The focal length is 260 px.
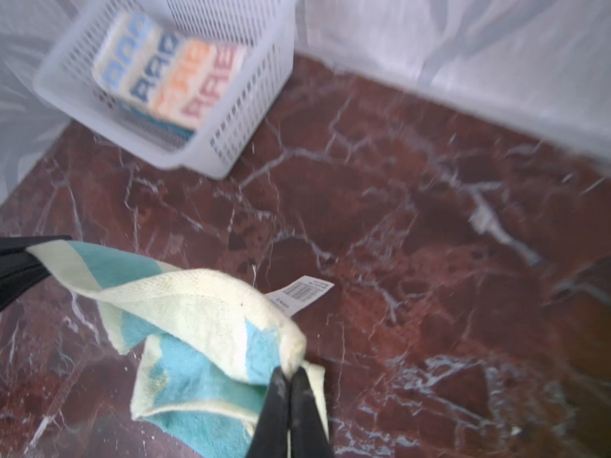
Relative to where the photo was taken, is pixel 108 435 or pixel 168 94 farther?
pixel 168 94

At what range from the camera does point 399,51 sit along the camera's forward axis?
343mm

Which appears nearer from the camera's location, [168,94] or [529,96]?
[529,96]

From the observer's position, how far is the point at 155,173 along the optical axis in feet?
1.266

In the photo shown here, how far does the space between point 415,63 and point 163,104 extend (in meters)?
0.351

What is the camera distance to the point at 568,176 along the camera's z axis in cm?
26.6

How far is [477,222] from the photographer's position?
0.270m

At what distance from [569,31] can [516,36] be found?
1.41 inches

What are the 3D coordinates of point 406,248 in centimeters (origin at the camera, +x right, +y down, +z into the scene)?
(10.3, 1.9, 27.6)

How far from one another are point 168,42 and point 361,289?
0.455 m

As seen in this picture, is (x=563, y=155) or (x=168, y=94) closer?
(x=563, y=155)

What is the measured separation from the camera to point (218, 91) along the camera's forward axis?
353mm

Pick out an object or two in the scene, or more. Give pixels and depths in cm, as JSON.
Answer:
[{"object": "small barcode label", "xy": [301, 293], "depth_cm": 28.3}]

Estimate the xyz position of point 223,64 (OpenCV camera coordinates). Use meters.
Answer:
(-0.116, -0.217, 0.357)

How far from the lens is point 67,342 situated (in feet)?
1.075

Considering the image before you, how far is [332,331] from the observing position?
0.874ft

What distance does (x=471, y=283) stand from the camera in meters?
0.255

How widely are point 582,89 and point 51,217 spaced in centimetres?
71.6
